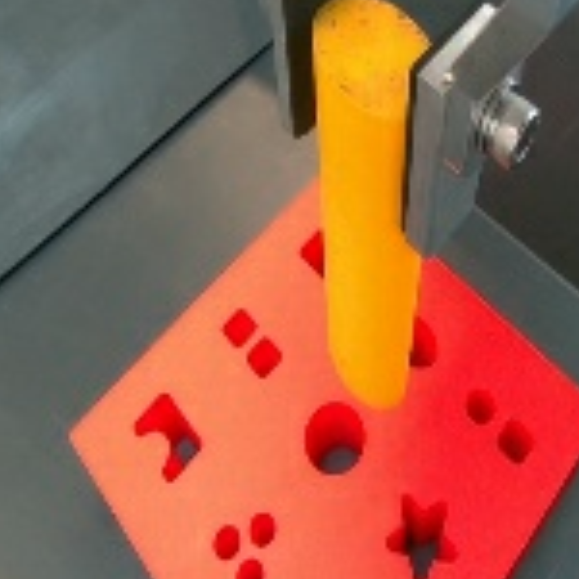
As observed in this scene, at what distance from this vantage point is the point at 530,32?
10.4 centimetres

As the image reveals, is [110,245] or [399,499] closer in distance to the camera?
[399,499]

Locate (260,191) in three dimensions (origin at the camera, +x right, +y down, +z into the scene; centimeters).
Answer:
(-2.3, -6.2, 50.6)

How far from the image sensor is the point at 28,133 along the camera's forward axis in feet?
1.664

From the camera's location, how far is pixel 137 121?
1.762 feet

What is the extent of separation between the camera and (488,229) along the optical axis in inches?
18.01

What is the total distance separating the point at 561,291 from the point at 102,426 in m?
0.321

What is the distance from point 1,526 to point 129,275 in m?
0.159

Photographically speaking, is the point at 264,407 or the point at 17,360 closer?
the point at 264,407

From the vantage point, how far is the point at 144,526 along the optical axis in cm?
34.3

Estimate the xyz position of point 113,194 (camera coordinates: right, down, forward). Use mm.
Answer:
(-148, -61, 526)

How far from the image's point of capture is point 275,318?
1.283 ft

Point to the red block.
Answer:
[341, 453]

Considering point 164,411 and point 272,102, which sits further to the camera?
point 272,102

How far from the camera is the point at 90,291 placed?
48.4 centimetres

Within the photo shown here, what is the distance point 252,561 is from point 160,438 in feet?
0.266

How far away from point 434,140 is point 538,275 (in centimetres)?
35.6

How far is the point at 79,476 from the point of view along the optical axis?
0.417 meters
